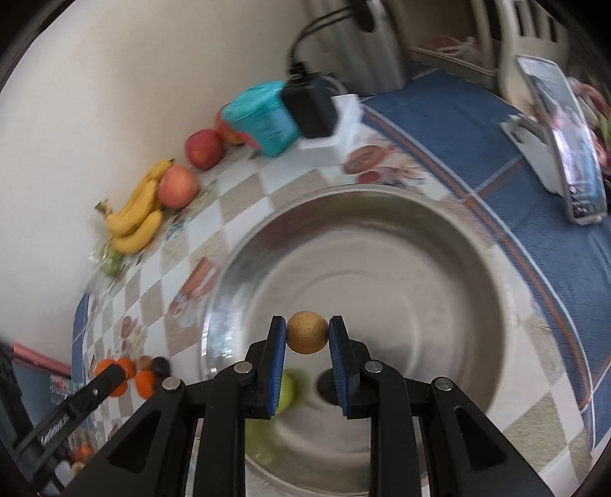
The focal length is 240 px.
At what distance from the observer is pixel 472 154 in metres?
0.177

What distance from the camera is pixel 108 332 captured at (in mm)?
348

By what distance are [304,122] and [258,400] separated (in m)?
0.242

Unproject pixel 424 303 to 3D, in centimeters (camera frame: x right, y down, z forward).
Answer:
(8.7, 2.9, 15.3)

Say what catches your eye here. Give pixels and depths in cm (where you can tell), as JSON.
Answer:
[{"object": "dark fruit", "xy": [325, 384], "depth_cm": 14.5}, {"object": "white stand", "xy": [538, 158]}, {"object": "green fruit", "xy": [286, 390], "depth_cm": 15.2}, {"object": "small round brown fruit", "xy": [307, 332], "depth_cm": 12.4}]

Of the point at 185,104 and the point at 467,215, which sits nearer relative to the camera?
the point at 467,215

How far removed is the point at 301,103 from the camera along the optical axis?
18.9 centimetres

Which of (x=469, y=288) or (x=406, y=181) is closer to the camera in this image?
(x=469, y=288)

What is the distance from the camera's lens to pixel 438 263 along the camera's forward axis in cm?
15.3

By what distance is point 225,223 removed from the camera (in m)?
0.285

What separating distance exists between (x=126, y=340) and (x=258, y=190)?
336mm

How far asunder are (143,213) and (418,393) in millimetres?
453

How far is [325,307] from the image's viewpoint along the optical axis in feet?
0.612

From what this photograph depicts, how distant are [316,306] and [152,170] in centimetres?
39.5

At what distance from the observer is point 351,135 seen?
0.246 m

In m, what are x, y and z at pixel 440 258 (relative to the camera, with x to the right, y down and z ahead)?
(0.100, -0.003, 0.151)

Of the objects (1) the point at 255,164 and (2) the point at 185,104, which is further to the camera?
(2) the point at 185,104

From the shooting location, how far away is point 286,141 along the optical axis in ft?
0.950
